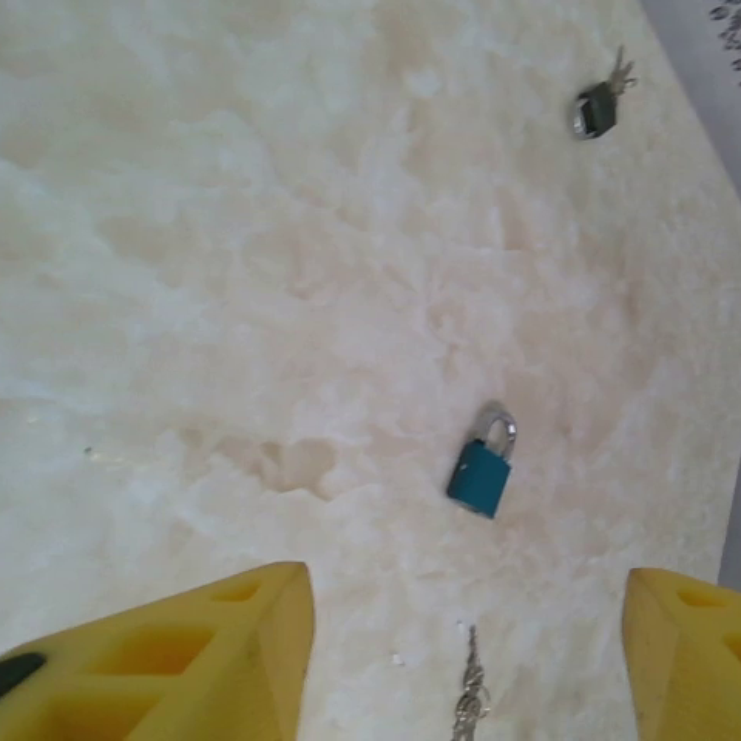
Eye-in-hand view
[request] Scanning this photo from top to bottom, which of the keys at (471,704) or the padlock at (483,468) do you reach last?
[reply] the keys
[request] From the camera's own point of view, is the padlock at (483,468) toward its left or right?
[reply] right
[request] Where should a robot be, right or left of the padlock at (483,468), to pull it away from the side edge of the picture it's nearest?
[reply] left
